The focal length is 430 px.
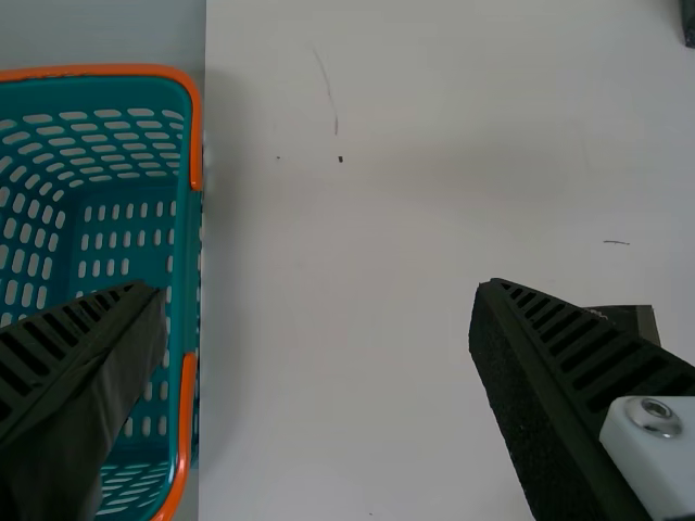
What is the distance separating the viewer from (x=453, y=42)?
1.409 feet

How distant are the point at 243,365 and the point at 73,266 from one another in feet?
1.01

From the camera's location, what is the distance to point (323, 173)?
0.39 metres

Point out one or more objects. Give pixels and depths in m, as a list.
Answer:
- basket (185, 250): 0.309 m

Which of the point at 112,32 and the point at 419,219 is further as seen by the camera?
the point at 112,32

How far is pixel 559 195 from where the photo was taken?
0.39m

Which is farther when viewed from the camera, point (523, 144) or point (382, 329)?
point (523, 144)

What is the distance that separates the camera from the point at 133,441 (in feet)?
1.52

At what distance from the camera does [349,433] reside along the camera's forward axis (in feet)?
1.10

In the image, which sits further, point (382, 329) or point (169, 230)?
point (169, 230)

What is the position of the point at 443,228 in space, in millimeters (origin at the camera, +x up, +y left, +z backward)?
(23, -86, -380)

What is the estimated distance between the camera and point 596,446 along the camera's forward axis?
0.214ft

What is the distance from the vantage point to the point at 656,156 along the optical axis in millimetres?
398

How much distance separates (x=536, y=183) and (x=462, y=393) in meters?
0.20

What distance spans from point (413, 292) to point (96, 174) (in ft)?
1.33

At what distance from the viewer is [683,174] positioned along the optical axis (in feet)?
1.29

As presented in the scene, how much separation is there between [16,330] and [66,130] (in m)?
0.44

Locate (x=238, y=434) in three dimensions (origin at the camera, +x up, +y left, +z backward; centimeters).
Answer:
(-14.5, 8.7, -33.6)
